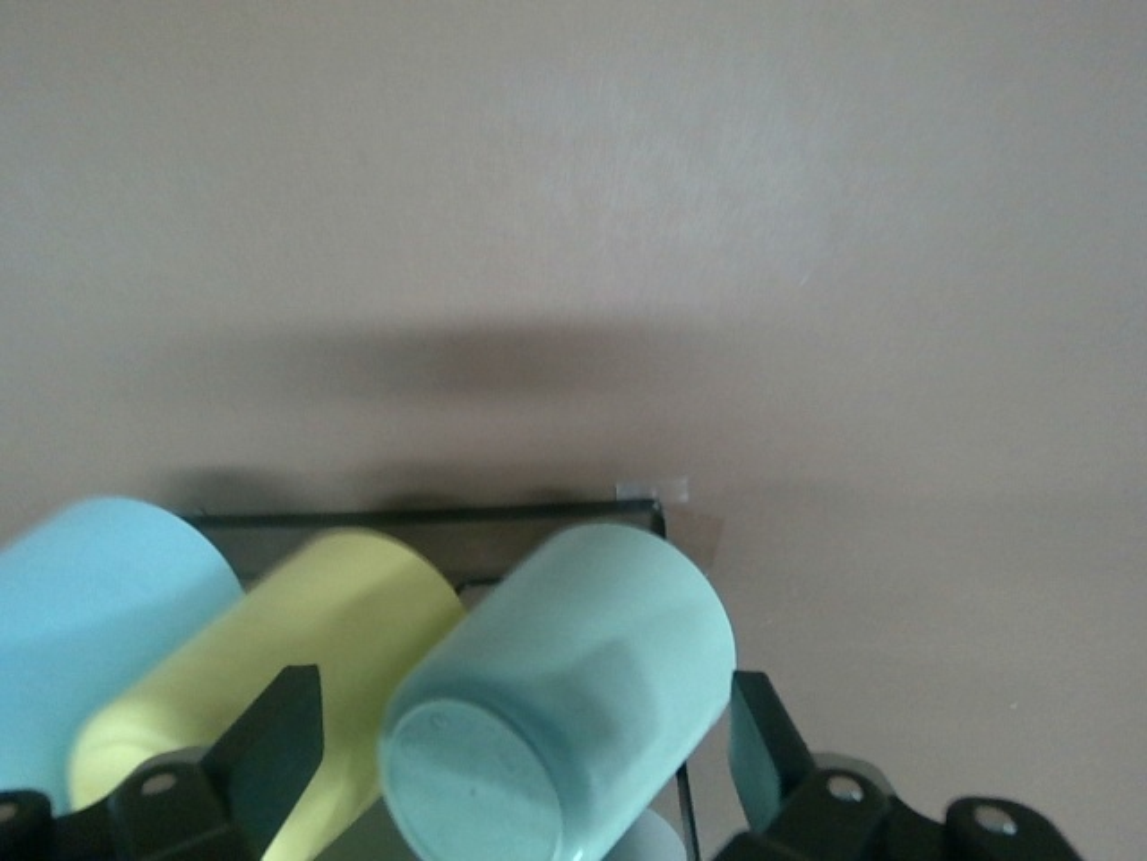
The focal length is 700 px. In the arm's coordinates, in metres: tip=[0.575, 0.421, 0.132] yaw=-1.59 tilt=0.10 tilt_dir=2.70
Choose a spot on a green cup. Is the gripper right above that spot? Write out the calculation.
Green cup: at (558, 689)
Spot straight below the gripper: (532, 685)
Gap right in the picture ~ 0.006 m
Gap up in the picture ~ 0.004 m
Picture right, in the arm's axes = (cos(yaw), sin(yaw)) = (cos(-1.59), sin(-1.59)) = (-0.019, -1.000)
Picture up, in the arm's axes = (-sin(yaw), cos(yaw)) = (1.000, -0.019)
Move = gap right * picture right + gap up * picture up = 0.006 * (-0.019, -1.000) + 0.004 * (1.000, -0.019) = (0.004, -0.006) m
Target = tip + move = (0.575, 0.421) + (0.004, -0.006) = (0.579, 0.415) m
Distance to move = sqrt(0.004**2 + (-0.006)**2) = 0.007 m
Lined up (within 0.02 m)? 0.007 < 0.02, so yes
